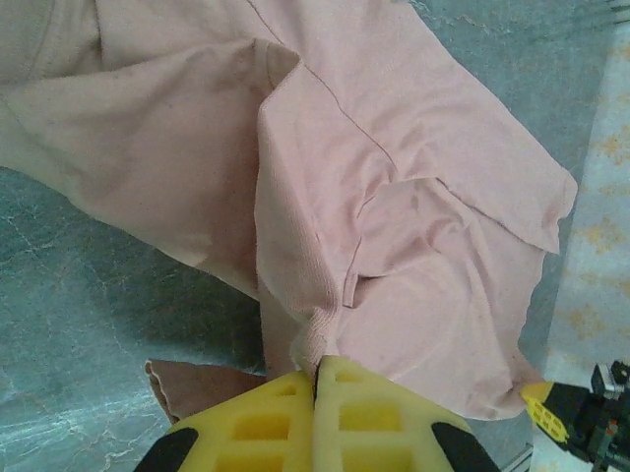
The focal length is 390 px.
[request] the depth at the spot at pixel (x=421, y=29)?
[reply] Approximately 30.5 centimeters
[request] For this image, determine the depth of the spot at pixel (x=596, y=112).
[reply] Approximately 58.6 centimeters
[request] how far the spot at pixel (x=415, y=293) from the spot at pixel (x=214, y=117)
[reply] Approximately 25.2 centimeters
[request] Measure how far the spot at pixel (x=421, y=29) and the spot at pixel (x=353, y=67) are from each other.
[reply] Approximately 8.2 centimeters
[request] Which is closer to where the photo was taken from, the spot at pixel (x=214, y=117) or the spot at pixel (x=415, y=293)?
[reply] The spot at pixel (x=214, y=117)
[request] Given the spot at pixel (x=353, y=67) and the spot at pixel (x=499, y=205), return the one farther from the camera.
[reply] The spot at pixel (x=499, y=205)
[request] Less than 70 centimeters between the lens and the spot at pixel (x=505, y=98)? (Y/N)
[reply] Y
